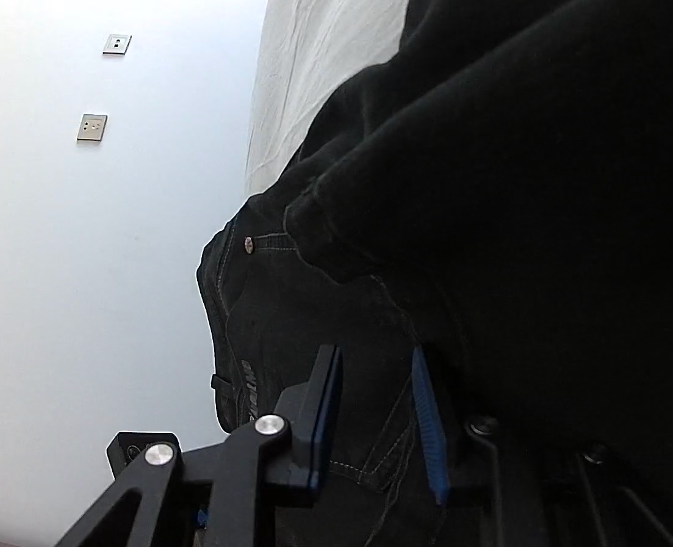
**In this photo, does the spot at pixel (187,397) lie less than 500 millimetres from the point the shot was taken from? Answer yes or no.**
No.

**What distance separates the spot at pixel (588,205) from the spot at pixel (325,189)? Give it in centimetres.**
5.9 centimetres.

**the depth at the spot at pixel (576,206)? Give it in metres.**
0.059 metres.

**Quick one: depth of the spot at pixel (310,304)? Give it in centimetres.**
17.2 centimetres.

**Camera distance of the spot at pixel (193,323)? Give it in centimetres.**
99.0 centimetres.

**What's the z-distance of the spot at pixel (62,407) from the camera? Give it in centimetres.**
82.4 centimetres.

